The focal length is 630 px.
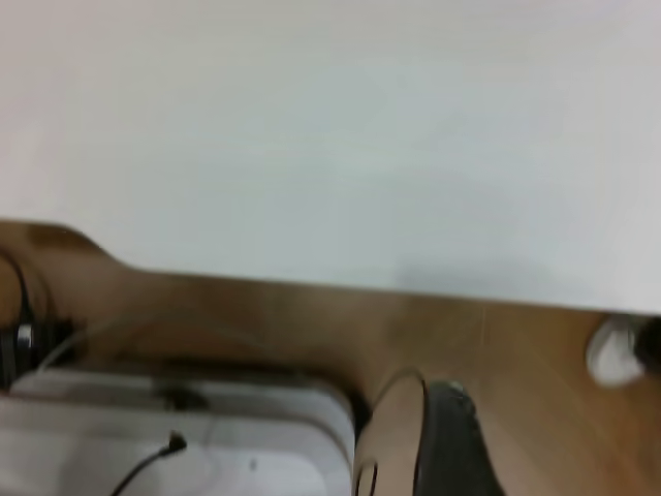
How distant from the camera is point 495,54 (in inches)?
16.01

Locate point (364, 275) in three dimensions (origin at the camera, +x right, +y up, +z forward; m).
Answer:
(0.026, -0.015, 0.416)

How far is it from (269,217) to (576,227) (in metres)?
0.20

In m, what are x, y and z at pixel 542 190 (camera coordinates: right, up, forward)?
(0.141, 0.041, 0.409)

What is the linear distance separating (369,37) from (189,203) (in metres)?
0.16

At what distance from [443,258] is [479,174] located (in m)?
0.06

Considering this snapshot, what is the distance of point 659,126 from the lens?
0.40m

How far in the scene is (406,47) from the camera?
0.41 meters

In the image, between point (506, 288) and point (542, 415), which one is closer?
point (506, 288)

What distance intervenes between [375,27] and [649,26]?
173 mm

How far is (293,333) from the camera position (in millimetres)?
597

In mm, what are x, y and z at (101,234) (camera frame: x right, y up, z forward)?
(-150, 13, 424)

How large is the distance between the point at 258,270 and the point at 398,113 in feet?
0.45

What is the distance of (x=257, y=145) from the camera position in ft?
1.37

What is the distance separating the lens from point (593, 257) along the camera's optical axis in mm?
408

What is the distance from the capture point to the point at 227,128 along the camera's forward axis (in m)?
0.42

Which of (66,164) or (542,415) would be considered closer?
(66,164)

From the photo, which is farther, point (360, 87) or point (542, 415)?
point (542, 415)

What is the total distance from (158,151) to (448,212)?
0.645 ft

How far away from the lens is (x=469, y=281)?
1.354 feet

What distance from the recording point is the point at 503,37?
1.332 feet
